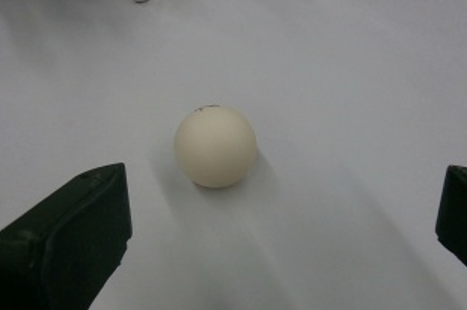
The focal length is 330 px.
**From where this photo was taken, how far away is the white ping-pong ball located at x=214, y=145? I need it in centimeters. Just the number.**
14

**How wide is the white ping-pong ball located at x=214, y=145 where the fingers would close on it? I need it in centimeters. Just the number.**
4

